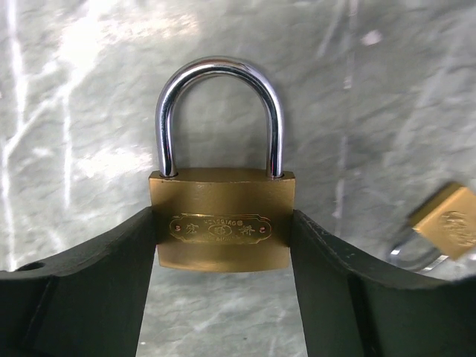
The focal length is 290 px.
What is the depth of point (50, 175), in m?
0.143
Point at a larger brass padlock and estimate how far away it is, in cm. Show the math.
Location: (224, 219)
Endpoints: (222, 57), (222, 271)
Size in pixels = 271 − 57 = 214 px
Real size ≈ 9.9 cm
Distance from the camera = focal length × real size ÷ size in pixels = 290 × 9.9 ÷ 214 = 13.4 cm
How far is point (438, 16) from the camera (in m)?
0.119
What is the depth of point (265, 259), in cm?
14.4
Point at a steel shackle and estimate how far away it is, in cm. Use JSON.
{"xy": [202, 68], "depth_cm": 12.0}
